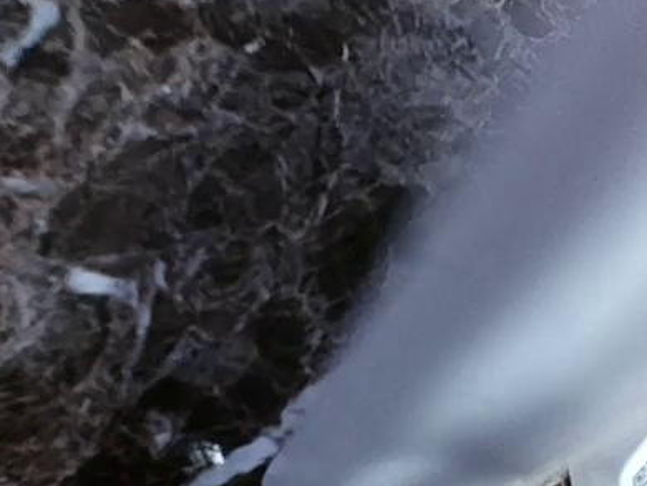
Prompt: Which is farther from the spot the photo was taken from, the spot at (x=42, y=62) or the spot at (x=261, y=470)? Answer in JSON.
Response: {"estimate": "spot at (x=261, y=470)"}

Prompt: depth from camera for the spot at (x=133, y=193)
Report lengths in inches. Answer in JSON.
Response: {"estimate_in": 3.3}

Prompt: Would you say the spot at (x=213, y=136) is behind the spot at (x=588, y=322), depth-wise, from the camera's view? Answer in JSON.
Response: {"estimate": false}

